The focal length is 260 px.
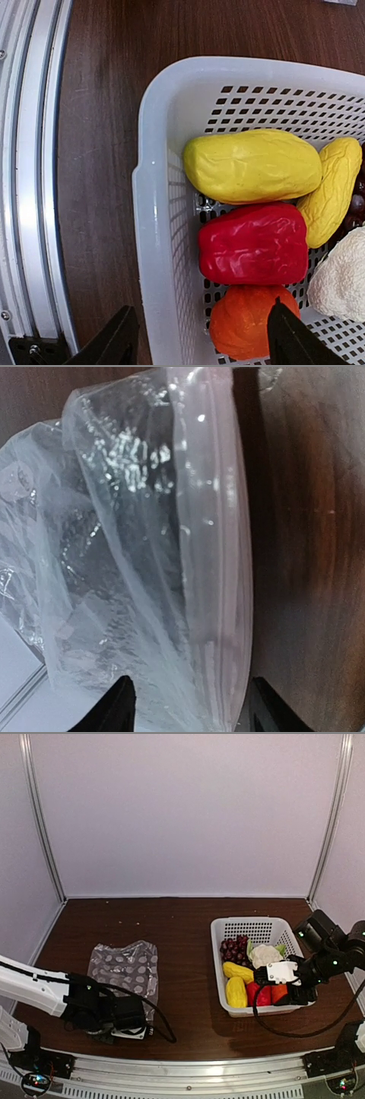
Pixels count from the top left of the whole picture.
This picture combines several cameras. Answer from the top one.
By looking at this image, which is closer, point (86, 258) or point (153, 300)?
point (153, 300)

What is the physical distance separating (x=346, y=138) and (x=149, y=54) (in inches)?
8.32

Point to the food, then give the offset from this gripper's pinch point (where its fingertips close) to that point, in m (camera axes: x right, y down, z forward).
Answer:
[254, 243], offset (0.043, -0.011, 0.082)

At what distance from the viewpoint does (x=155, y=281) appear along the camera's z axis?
0.125 metres

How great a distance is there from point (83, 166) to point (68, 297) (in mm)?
127

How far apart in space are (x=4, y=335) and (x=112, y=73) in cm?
30.0

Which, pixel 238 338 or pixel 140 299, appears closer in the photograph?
pixel 238 338

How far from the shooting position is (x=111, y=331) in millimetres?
73

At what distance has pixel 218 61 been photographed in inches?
5.24

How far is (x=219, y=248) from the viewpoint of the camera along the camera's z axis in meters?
0.178

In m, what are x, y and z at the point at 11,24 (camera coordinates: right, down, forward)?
(-0.199, -0.178, 0.213)

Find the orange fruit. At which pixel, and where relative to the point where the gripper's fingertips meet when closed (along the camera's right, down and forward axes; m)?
(244,323), offset (0.037, 0.050, 0.074)

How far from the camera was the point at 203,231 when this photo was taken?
0.188 metres

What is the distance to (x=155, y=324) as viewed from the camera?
12.4 centimetres

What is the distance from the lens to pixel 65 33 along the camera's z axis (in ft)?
0.732

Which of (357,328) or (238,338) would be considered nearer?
(238,338)

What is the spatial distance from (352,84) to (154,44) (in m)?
0.187

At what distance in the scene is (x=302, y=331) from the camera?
66 millimetres

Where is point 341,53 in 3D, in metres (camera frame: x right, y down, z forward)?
(0.208, -0.172, 0.267)
